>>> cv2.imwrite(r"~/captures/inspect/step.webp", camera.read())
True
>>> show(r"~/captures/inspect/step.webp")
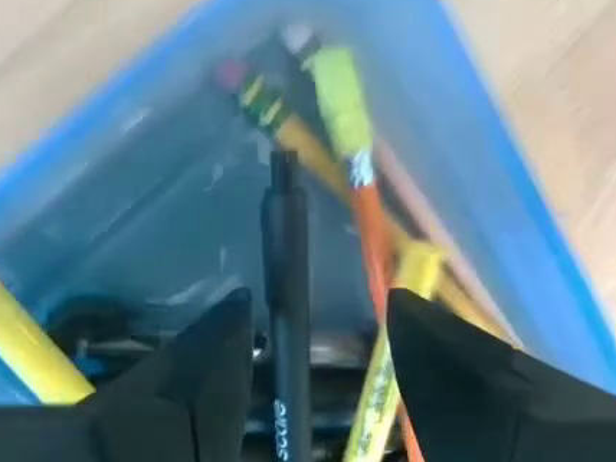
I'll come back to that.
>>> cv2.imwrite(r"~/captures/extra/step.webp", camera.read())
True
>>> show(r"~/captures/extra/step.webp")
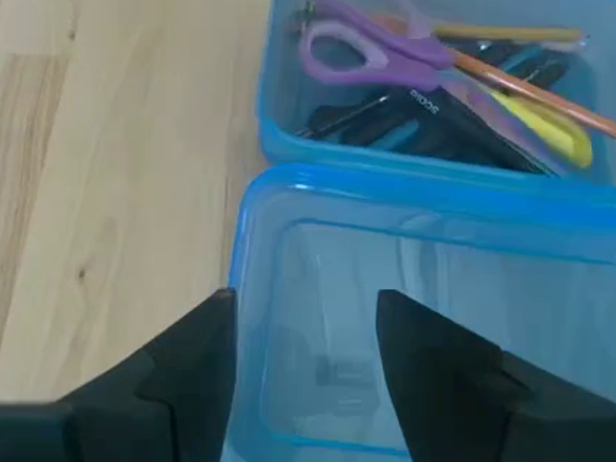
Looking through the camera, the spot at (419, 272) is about 0.24m away.
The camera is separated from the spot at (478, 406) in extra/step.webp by 0.07m.
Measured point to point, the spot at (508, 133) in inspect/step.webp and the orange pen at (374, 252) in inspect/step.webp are 0.06m apart.
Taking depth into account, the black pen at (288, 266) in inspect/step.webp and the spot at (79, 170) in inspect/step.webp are 0.06m apart.
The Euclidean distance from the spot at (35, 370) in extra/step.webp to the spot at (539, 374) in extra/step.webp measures 0.20m.
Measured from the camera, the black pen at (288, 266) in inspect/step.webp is 0.12m away.
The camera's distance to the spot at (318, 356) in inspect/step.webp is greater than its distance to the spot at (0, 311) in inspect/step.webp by 0.05m.
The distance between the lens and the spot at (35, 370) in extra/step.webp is 0.19m.
